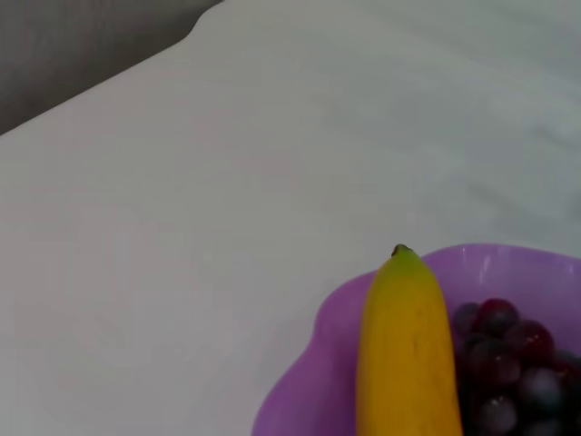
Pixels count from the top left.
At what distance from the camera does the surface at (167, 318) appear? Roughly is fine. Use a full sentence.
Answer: The distance between the lens and the surface at (167, 318) is 31cm.
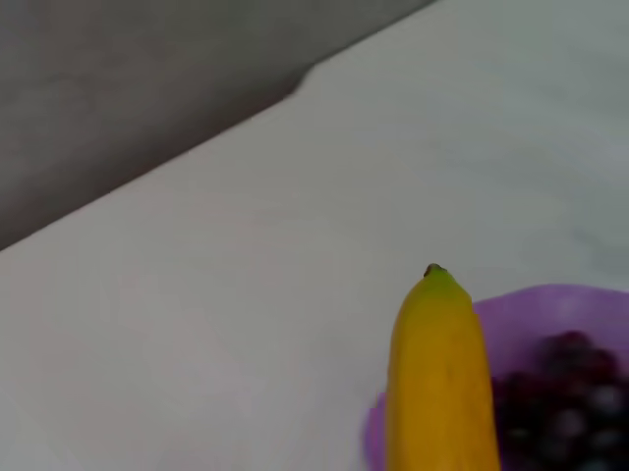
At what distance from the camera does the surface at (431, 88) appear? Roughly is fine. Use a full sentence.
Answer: The distance between the lens and the surface at (431, 88) is 56cm.
